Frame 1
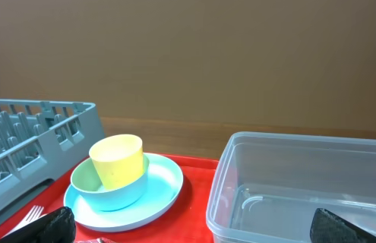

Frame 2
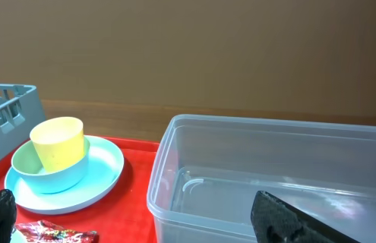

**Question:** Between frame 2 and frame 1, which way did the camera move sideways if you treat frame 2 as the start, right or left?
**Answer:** left

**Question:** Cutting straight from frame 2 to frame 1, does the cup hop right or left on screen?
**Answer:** right

